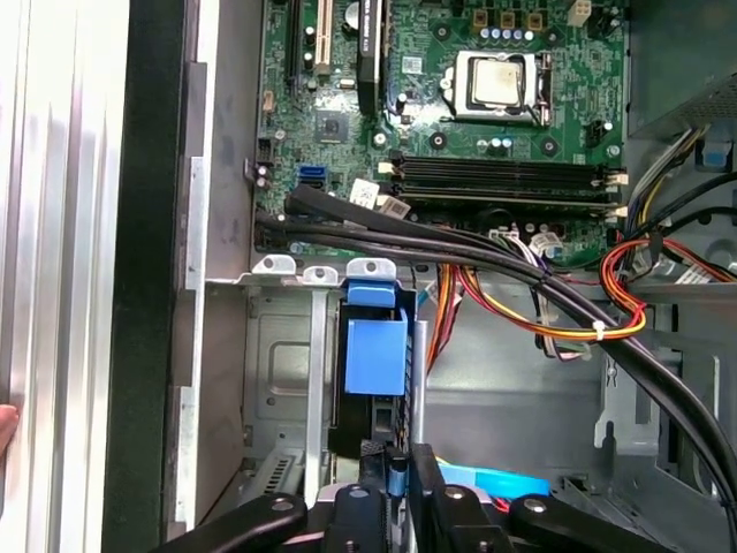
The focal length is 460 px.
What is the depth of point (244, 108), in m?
0.275
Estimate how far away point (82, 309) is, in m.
0.319
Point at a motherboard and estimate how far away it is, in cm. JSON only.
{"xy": [475, 112], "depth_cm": 30.0}
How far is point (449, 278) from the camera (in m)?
0.247
